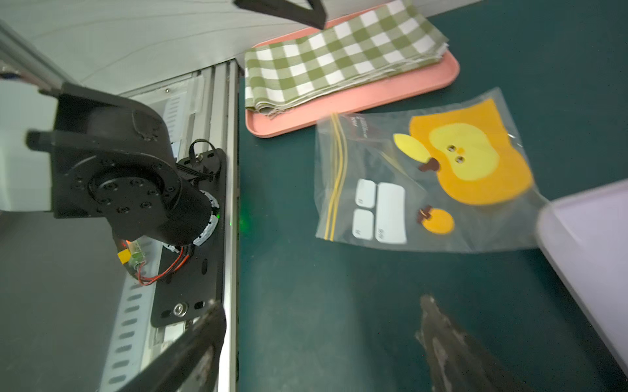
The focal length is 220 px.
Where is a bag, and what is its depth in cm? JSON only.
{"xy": [407, 189], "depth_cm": 24.3}
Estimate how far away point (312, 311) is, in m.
0.208
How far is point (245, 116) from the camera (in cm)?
33.2
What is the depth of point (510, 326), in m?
0.176
